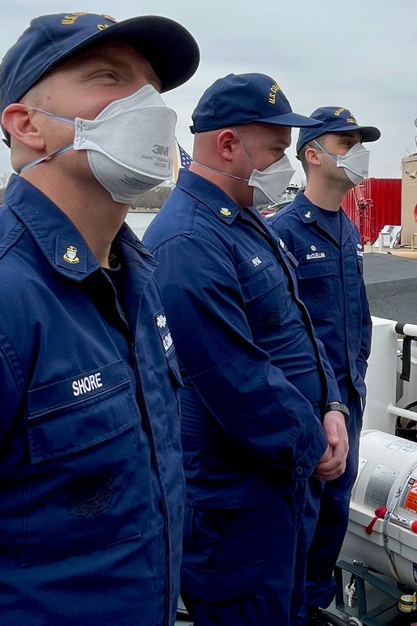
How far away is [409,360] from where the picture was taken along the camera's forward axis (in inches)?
136

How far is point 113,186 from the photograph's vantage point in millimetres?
1185

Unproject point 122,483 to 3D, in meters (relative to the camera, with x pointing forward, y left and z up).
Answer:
(1.09, 0.13, -0.26)

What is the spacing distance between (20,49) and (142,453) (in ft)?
2.37

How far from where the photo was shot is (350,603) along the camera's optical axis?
318 centimetres

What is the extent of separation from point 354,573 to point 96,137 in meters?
2.42

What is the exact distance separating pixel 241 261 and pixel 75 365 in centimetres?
106

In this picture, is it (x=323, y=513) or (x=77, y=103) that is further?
(x=323, y=513)

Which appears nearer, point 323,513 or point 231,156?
point 231,156

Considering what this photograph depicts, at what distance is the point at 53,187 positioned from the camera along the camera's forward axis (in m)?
1.17

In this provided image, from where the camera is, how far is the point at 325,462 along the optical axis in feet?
7.05

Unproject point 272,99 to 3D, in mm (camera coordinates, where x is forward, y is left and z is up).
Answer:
(2153, -210, 697)

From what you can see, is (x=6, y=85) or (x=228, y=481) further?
(x=228, y=481)

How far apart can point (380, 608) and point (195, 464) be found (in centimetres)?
168

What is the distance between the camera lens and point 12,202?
110 cm

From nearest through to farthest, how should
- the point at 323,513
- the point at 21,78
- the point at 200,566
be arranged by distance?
the point at 21,78 < the point at 200,566 < the point at 323,513

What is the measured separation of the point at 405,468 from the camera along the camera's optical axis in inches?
111

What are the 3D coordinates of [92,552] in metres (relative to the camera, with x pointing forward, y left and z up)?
(1.05, 0.17, -0.35)

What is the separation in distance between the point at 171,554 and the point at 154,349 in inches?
14.5

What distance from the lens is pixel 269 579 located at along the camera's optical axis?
194 cm

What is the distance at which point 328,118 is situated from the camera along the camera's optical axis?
3081 millimetres

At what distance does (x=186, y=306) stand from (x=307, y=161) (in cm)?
163

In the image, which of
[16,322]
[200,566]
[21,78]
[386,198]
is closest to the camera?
[16,322]
